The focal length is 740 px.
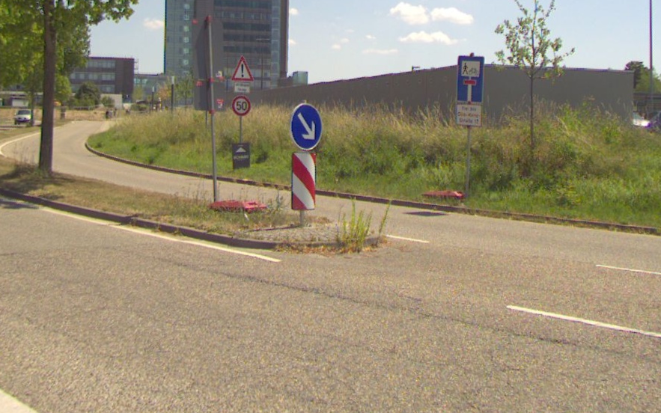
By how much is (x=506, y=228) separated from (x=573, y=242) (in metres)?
1.36

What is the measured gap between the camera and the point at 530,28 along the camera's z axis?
16.2 metres

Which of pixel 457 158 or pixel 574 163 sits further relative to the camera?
pixel 457 158

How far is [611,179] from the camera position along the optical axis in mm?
15074

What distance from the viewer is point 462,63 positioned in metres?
15.0

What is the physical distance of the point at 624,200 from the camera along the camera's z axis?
560 inches

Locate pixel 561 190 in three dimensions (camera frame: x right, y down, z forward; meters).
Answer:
(4.49, -0.33, 14.99)

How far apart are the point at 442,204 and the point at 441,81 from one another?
340 inches

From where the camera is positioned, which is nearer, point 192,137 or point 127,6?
point 127,6

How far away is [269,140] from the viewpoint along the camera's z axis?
9818 millimetres

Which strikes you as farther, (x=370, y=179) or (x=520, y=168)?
(x=370, y=179)

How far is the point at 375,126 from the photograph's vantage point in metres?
20.5

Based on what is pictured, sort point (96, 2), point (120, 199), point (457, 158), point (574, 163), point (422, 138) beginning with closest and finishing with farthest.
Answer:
point (120, 199) < point (96, 2) < point (574, 163) < point (457, 158) < point (422, 138)

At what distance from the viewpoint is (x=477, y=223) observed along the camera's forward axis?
1281 cm

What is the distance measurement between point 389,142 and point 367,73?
32.6 ft

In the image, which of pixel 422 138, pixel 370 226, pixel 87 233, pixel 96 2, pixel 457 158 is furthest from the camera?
pixel 422 138

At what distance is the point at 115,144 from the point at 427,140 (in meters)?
18.1

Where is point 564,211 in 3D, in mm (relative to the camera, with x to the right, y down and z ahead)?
(4231, 48, 14058)

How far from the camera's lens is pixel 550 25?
1636 cm

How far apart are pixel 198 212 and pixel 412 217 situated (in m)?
4.21

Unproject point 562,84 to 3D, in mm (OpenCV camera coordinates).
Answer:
(6743, -3472, 22048)

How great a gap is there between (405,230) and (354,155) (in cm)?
817

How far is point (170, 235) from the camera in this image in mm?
9561
